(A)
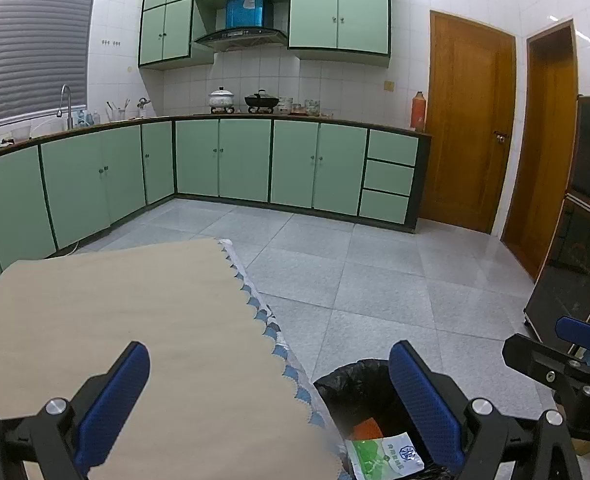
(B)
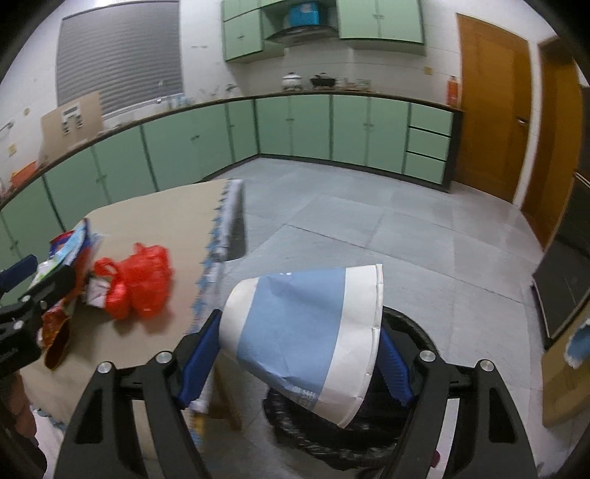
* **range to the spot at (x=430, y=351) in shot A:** 43 inches
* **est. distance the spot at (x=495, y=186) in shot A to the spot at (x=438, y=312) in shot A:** 74 inches
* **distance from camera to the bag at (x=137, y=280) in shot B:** 7 inches
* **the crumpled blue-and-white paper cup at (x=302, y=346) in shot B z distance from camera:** 4 inches
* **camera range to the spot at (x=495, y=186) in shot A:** 96 inches
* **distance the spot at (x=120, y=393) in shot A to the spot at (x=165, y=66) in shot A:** 131 inches
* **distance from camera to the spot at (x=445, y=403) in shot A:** 3 inches
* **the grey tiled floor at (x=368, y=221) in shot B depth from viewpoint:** 52 inches
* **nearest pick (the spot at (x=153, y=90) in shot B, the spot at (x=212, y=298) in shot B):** the spot at (x=212, y=298) in shot B
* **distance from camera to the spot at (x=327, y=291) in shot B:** 4 inches
